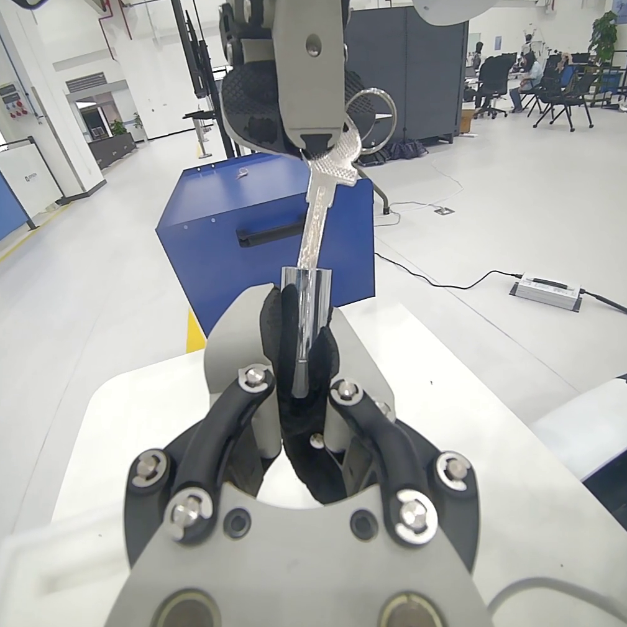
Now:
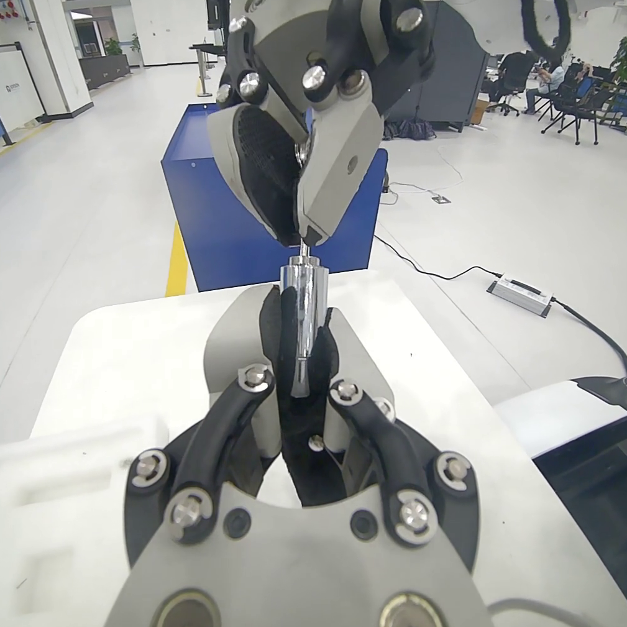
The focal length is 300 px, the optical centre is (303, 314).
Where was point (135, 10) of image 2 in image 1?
[133, 91]
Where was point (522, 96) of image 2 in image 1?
[506, 97]
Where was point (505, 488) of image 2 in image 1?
[560, 523]
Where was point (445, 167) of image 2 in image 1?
[443, 179]
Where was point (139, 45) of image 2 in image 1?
[141, 122]
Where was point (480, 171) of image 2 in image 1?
[478, 176]
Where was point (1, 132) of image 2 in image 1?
[25, 218]
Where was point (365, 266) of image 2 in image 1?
[372, 294]
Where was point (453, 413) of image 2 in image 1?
[488, 442]
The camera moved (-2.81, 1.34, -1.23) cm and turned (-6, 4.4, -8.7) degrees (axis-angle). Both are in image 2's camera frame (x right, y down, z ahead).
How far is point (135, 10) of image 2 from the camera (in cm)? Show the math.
In image 1: (133, 91)
Lens distortion: too large to triangulate
Estimated depth ≈ 502.8 cm
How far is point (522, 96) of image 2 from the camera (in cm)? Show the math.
In image 1: (506, 97)
Lens distortion: too large to triangulate
Estimated depth ≈ 517.4 cm
